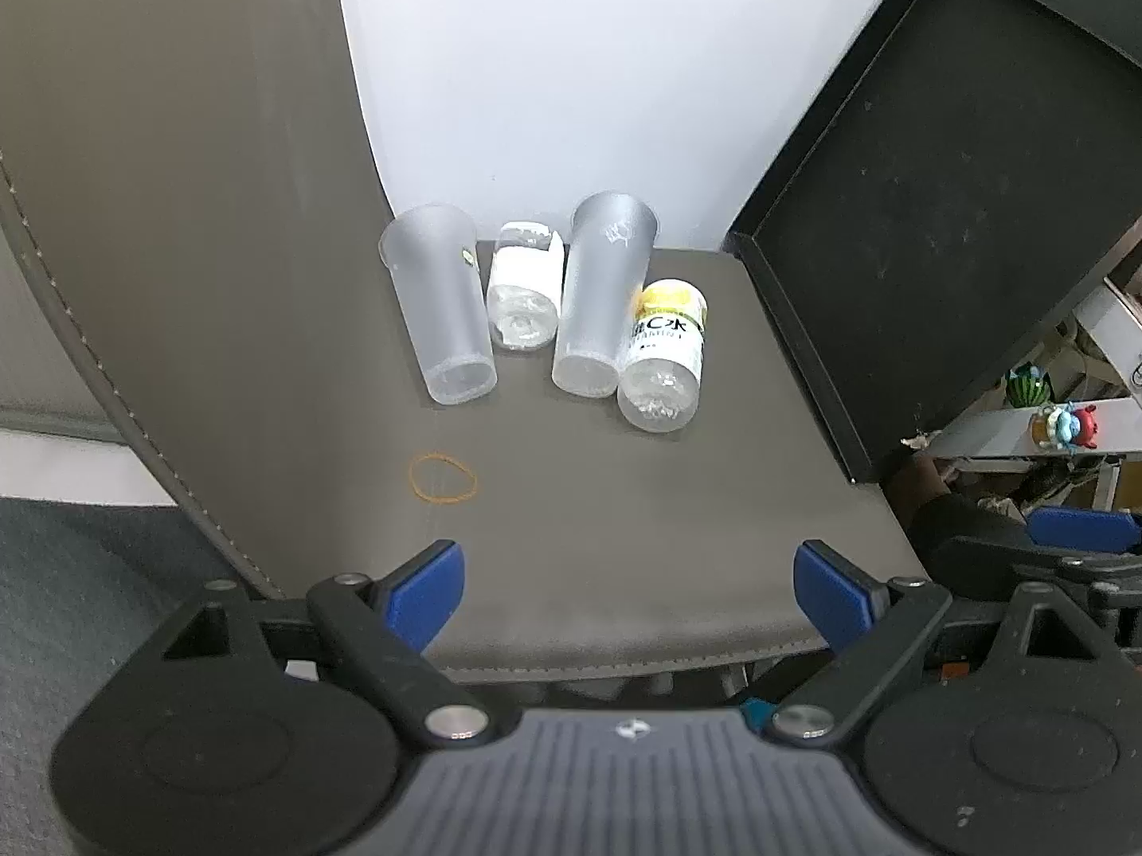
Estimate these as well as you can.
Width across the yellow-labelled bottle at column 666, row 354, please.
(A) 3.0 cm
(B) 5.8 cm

B

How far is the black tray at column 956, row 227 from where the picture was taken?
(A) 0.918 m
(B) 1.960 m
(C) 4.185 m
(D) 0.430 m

D

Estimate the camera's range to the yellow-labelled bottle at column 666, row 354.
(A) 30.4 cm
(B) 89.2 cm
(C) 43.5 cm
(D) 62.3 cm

C

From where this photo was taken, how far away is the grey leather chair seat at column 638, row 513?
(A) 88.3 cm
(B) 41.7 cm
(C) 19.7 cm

B

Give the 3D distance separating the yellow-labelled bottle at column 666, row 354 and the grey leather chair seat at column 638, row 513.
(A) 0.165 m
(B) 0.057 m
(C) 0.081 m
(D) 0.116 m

D

